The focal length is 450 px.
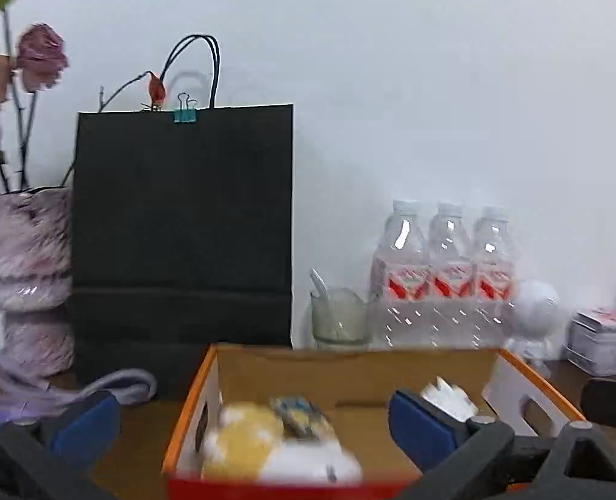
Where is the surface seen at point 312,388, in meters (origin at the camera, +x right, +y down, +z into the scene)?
(0.007, 0.148, 0.471)

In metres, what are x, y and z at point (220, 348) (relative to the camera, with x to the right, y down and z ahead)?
(-0.090, 0.103, 0.458)

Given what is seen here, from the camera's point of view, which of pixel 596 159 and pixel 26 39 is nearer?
pixel 26 39

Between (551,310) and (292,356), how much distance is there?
0.357 m

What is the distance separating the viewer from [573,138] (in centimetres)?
58.2

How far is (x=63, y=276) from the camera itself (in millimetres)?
487

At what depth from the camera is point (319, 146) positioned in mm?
571

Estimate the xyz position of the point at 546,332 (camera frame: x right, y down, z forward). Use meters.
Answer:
(0.332, 0.106, 0.556)

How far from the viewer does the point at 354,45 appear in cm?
55.3

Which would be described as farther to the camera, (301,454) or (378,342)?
(378,342)

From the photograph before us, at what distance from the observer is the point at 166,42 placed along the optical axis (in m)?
0.540

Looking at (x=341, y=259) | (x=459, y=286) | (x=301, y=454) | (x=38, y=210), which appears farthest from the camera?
(x=341, y=259)

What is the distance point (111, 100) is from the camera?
50.1 cm

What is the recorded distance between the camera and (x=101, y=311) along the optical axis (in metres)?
0.469

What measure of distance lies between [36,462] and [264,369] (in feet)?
1.334

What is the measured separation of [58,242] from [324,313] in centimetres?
34.4

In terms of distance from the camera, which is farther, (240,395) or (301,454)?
(240,395)

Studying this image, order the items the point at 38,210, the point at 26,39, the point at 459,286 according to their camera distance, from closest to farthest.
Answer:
the point at 26,39 < the point at 38,210 < the point at 459,286

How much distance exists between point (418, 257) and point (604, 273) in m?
0.348

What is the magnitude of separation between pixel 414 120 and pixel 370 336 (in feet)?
0.940

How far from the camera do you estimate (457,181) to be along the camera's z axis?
0.585 m

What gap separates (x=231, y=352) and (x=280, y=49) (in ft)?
1.257

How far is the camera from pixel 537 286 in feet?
1.840
